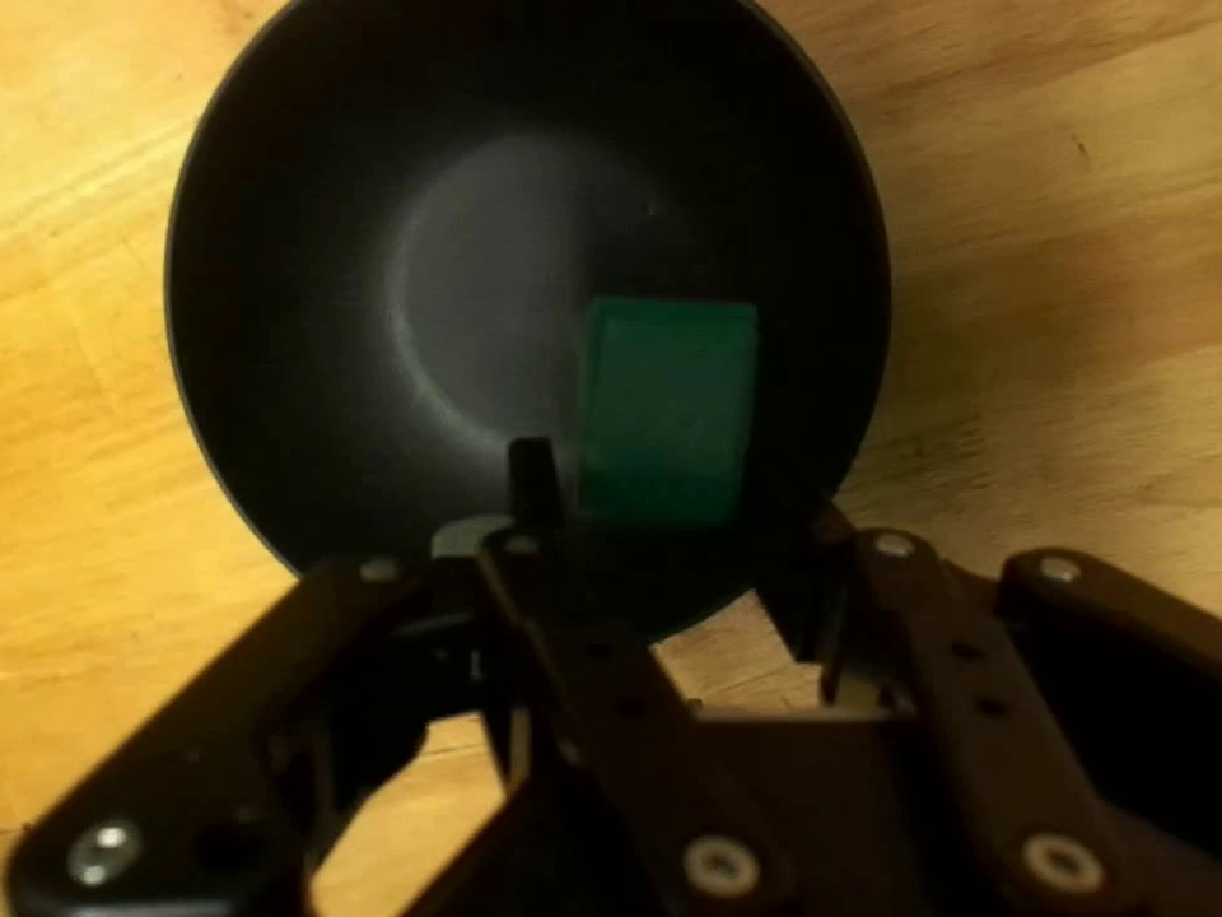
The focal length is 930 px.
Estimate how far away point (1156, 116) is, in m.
0.231
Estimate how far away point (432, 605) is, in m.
0.120
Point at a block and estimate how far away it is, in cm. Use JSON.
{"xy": [668, 415], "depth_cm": 16.0}
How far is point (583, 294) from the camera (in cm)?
27.3
